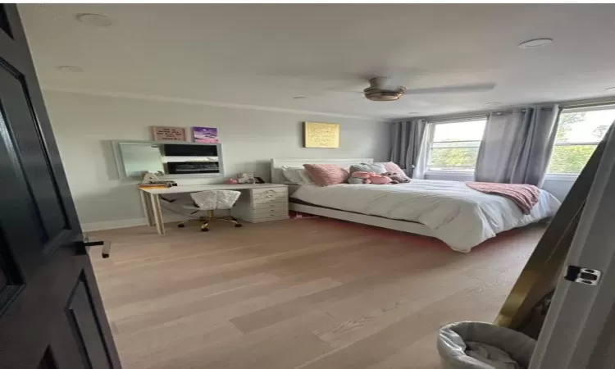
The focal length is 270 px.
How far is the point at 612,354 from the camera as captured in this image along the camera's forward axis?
56 cm

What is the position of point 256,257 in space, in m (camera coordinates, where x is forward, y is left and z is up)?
(2.73, 0.52, -0.73)

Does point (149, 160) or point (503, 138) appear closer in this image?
point (149, 160)

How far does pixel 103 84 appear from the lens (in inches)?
124

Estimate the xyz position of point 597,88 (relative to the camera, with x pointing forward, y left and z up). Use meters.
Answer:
(3.36, -3.61, 1.20)

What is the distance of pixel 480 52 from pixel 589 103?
3258 millimetres

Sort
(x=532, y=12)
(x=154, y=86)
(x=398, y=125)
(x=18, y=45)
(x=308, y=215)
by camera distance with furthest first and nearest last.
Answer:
(x=398, y=125) → (x=308, y=215) → (x=154, y=86) → (x=532, y=12) → (x=18, y=45)

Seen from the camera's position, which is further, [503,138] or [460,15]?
[503,138]

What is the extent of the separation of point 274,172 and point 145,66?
8.63 feet

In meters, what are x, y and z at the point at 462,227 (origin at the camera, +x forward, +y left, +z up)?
(2.69, -1.55, -0.43)

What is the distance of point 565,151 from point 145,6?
585 cm

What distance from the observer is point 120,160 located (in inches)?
148

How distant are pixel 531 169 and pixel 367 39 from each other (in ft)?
13.5

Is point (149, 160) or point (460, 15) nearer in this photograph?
point (460, 15)

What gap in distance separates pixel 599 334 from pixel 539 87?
392 cm

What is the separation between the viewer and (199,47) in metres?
2.10

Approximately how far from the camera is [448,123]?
572 centimetres

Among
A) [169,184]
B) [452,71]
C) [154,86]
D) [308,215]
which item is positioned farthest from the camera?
[308,215]

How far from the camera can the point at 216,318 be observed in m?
1.68

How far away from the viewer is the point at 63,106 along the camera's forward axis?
3342mm

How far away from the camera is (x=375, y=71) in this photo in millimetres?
2715

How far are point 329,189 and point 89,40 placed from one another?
3146 millimetres

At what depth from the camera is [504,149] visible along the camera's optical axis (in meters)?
4.75
